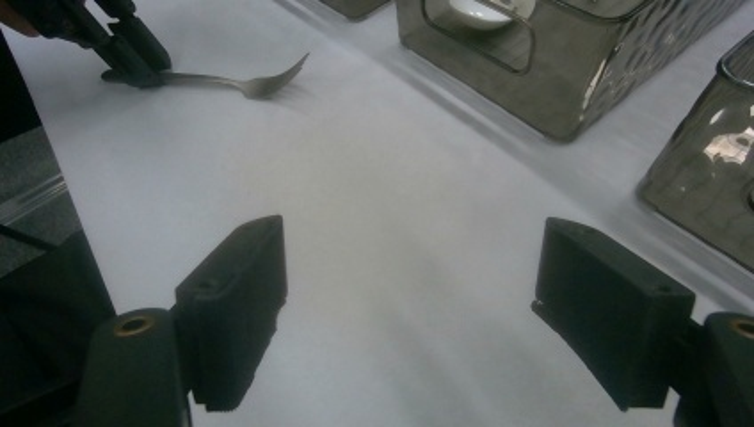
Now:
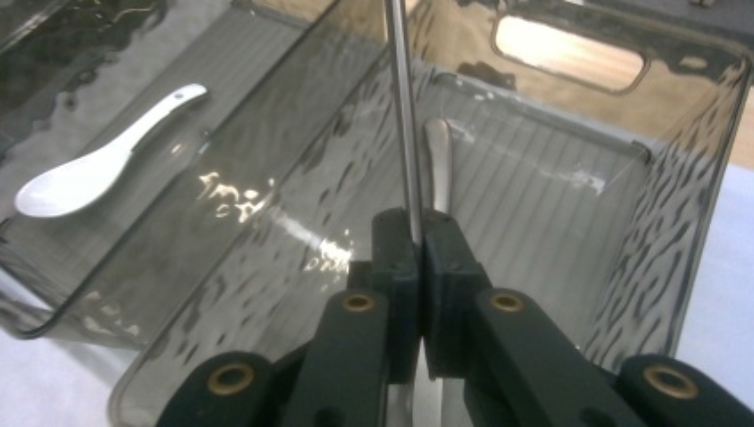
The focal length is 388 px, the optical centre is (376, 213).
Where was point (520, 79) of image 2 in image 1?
out of view
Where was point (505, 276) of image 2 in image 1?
out of view
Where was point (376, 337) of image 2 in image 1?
on the gripper
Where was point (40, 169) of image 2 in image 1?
[444, 0]
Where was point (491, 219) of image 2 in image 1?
out of view
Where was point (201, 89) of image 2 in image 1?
out of view
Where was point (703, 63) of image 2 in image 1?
out of view
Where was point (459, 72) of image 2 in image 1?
out of view
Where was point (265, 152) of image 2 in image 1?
out of view
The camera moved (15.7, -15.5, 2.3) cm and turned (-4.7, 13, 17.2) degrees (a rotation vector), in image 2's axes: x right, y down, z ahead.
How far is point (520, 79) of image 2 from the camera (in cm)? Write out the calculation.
Match in image 1: out of view, so can't triangulate
Depth by eye ≈ 25.3 cm
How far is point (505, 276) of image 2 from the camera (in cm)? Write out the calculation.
Match in image 1: out of view, so can't triangulate
Depth by eye ≈ 21.4 cm
